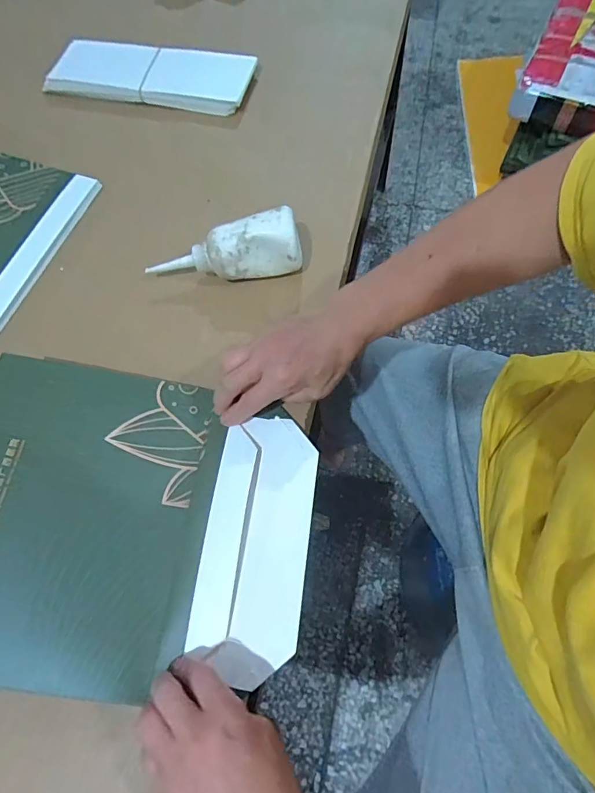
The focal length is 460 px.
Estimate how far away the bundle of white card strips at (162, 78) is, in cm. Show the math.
Edges: (52, 67), (248, 88)
Real span ≈ 26.9 cm
Span in the image = √((248 - 52)² + (88 - 67)²) = 197 px
Distance from the camera = focal length × real span / span in the image = 460 × 26.9 / 197 = 62.8 cm
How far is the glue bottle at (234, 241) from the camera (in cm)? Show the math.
Edges: (145, 273), (298, 233)
Real span ≈ 16.7 cm
Span in the image = √((298 - 145)² + (273 - 233)²) = 158 px
Distance from the camera = focal length × real span / span in the image = 460 × 16.7 / 158 = 48.6 cm
